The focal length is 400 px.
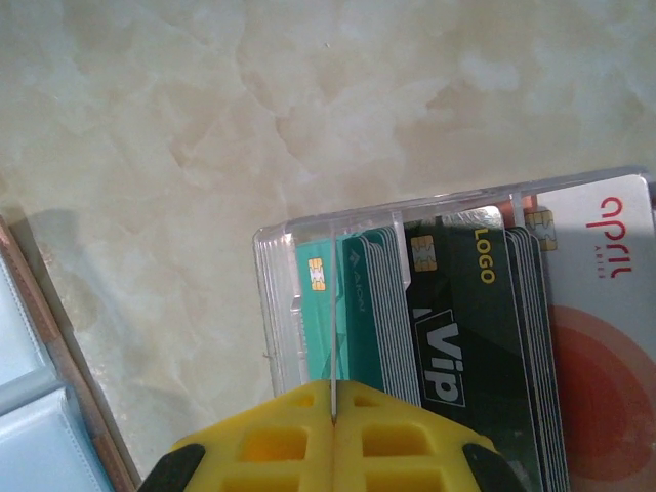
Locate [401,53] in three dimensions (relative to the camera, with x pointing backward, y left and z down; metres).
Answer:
(-0.170, -0.031, -0.083)

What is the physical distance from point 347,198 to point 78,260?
0.116 meters

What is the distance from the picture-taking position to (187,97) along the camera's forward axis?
0.553ft

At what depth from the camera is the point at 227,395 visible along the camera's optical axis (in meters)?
0.167

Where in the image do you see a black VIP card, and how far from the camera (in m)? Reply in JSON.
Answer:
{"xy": [461, 354], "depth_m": 0.119}

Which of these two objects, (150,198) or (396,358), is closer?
(396,358)

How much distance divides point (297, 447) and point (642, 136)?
0.191 m

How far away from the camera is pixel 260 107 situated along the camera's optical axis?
0.554ft

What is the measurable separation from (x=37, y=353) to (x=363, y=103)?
0.166 meters

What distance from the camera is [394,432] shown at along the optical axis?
0.071m

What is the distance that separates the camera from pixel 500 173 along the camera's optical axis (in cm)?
17.0

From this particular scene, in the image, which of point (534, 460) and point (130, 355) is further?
point (130, 355)

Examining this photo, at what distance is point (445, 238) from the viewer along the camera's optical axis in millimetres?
120

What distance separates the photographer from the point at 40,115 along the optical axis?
0.168 m

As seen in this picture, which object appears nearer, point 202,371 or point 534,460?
point 534,460

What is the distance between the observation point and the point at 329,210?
16.9cm

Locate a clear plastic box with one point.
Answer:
(279, 308)

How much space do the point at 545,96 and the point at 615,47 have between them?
3.7cm

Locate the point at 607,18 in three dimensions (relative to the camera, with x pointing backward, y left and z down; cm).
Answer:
(-17.2, -12.0, -9.9)
